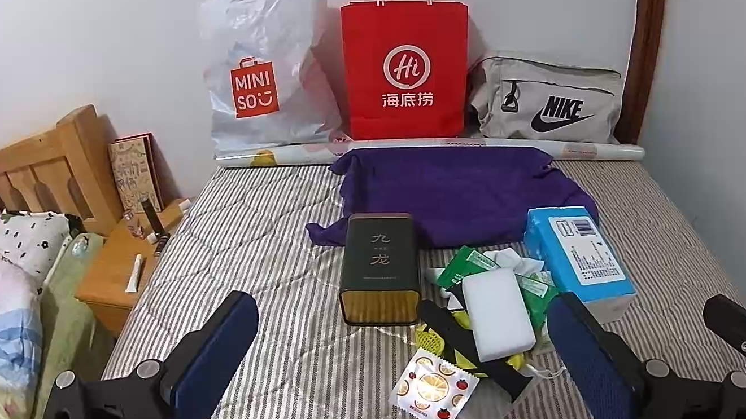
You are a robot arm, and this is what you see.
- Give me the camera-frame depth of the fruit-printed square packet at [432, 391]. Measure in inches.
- approx. 10.8 in
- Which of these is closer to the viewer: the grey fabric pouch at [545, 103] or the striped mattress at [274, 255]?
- the striped mattress
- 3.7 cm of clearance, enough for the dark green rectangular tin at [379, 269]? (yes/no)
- no
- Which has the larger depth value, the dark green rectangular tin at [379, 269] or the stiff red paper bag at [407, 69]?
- the stiff red paper bag
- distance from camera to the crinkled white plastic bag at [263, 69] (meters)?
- approx. 0.529 m
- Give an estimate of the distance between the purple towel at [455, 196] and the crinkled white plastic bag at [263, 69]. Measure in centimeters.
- approx. 38.6 cm
